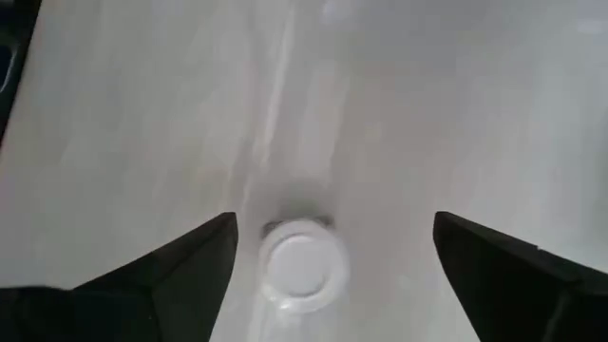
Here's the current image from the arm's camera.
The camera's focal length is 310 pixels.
Query: By how much should the gripper move forward to bring its tips level with the white-lidded spice jar near (x=303, y=264)? No need to be exact.
Result: about 3 centimetres
Query: Should the TCP slide left or right to align with the white-lidded spice jar near (x=303, y=264)?
Result: left
Query: Determine, in the wrist camera frame, whether the TCP must shift up or down to point straight at the white-lidded spice jar near (x=303, y=264).
Result: down
